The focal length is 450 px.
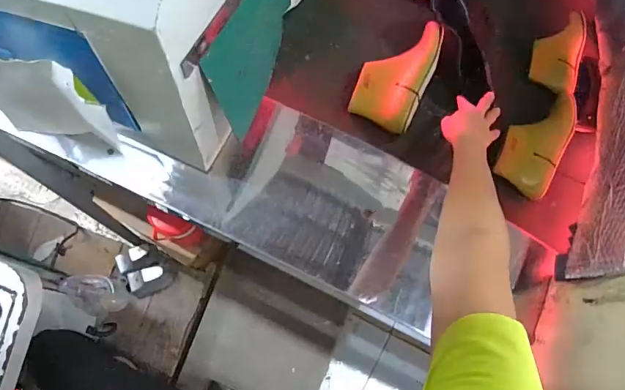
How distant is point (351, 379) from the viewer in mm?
1335

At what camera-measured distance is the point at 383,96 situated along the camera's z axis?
2.394 feet

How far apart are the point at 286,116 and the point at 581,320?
755mm

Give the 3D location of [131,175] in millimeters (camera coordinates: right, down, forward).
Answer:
(-294, -35, 700)

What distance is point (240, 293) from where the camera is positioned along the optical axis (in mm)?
1325

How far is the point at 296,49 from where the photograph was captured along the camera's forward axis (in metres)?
0.791

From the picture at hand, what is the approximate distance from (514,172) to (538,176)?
52 mm

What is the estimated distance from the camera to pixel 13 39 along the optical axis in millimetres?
489

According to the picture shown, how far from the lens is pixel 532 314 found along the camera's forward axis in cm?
70.0

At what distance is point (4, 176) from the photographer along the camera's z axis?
4.791 feet

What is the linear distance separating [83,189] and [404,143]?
0.586 meters

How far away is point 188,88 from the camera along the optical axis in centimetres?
45.0

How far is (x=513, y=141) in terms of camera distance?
0.737 m

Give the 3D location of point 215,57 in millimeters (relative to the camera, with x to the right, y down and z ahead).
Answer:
(-100, -152, 473)

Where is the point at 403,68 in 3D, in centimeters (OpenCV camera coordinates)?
(16.2, -21.5, 74.3)
